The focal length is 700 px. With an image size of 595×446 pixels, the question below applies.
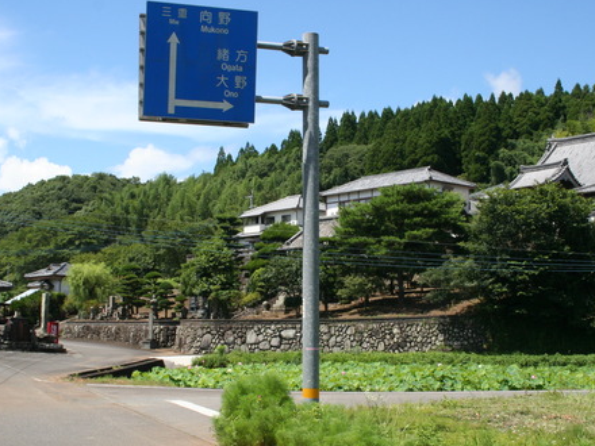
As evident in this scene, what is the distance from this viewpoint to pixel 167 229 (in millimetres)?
66980

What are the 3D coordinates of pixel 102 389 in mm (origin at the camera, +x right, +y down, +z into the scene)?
(-4726, 4039, 16731)

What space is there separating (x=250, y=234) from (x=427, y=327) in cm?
3467

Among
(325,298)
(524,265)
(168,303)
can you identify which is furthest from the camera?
(168,303)

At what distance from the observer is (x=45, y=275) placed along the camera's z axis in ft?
235

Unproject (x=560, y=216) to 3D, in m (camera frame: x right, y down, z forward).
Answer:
(12.10, -0.27, 32.39)

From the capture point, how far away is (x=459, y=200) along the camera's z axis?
36.5 m

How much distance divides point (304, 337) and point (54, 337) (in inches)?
1154

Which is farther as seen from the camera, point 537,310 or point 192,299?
point 192,299

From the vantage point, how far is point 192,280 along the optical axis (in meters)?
42.6

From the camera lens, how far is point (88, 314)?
57.2m

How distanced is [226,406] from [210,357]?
1820 cm

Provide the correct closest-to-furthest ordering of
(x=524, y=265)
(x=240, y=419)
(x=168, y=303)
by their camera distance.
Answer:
(x=240, y=419) → (x=524, y=265) → (x=168, y=303)

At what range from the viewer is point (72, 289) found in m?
58.1

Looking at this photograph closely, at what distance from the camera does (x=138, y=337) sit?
4298 centimetres

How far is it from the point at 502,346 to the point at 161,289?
24796 mm

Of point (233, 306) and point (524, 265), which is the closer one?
point (524, 265)

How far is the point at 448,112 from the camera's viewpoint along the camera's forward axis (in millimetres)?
78638

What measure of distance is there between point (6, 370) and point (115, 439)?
49.4ft

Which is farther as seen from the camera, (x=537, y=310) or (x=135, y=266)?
(x=135, y=266)

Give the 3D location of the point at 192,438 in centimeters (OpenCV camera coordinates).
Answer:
(-150, 309, 993)

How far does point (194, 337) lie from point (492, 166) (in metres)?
36.8

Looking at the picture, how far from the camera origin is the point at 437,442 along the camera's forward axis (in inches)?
240
